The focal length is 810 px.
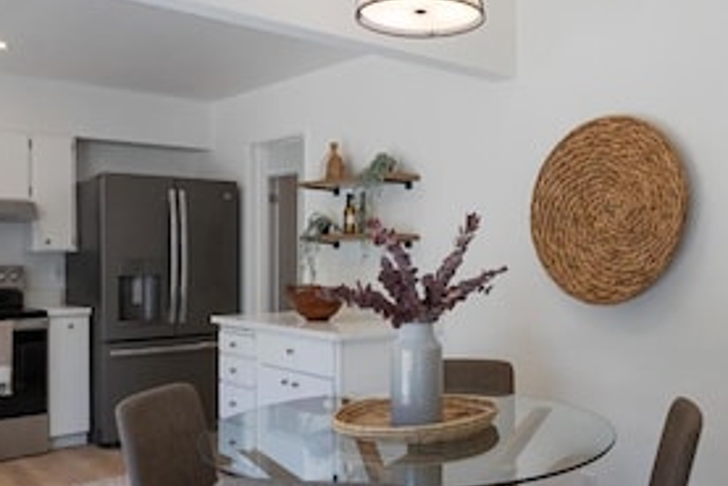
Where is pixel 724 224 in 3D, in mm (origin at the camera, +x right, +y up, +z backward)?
(1247, 65, -2655)

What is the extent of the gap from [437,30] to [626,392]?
1559mm

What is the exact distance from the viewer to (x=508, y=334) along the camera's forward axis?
11.7ft

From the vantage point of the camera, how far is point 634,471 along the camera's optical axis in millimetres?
2997

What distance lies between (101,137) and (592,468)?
404cm

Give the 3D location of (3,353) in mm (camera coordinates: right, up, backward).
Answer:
(-2041, -645, -5086)

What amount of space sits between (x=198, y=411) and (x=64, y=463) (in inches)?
107

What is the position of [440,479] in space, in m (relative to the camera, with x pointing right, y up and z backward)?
(0.18, -0.54, -1.83)

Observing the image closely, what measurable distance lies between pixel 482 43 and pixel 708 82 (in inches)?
39.9

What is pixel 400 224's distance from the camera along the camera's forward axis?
428 cm

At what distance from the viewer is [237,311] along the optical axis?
5.76 m

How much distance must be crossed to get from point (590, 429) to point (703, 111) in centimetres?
123

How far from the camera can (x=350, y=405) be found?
8.55 feet

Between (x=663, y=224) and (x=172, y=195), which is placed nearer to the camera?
(x=663, y=224)

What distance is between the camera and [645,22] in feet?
9.58

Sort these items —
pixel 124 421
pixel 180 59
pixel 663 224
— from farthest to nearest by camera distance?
pixel 180 59 → pixel 663 224 → pixel 124 421

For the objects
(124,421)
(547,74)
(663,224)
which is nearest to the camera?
(124,421)

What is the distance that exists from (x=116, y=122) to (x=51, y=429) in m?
2.04

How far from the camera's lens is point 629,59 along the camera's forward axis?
9.77ft

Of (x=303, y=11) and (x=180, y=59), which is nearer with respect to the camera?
(x=303, y=11)

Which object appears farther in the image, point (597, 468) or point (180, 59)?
point (180, 59)

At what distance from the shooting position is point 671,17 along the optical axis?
9.28 feet

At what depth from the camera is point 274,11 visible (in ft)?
9.54
